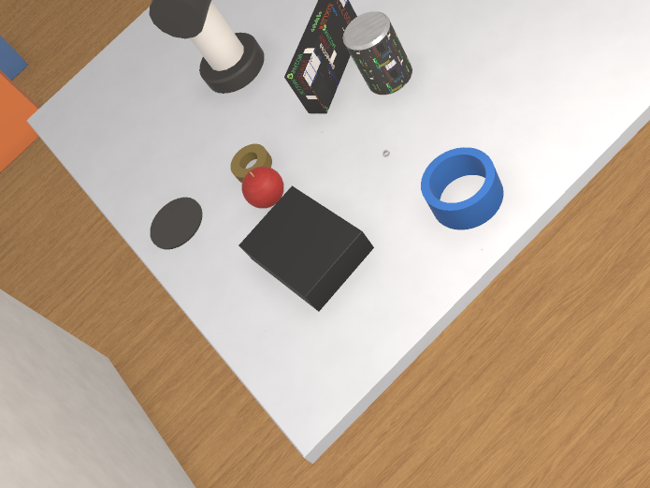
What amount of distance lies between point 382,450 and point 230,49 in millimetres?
862

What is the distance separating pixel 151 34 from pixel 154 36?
14 mm

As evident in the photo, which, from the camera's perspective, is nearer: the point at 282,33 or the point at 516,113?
the point at 516,113

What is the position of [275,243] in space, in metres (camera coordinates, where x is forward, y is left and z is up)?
(1.119, 0.069, 0.001)

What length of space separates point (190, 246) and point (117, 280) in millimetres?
1065

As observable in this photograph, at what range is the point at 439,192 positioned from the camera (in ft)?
3.582

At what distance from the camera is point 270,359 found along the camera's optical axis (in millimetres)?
1078

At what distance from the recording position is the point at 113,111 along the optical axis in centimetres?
151.2

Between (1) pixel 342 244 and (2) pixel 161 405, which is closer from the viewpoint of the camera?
(1) pixel 342 244

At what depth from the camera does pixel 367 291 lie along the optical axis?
1069mm

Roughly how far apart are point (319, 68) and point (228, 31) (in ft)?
0.667

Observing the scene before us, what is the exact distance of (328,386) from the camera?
40.16 inches

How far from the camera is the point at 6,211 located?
2.621 meters

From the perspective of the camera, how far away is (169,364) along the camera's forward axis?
2.011 meters

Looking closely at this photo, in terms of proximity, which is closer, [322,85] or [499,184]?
[499,184]

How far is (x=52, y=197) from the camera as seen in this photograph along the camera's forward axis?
255.7cm

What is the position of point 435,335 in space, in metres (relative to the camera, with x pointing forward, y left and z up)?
(1.020, -0.141, -0.117)
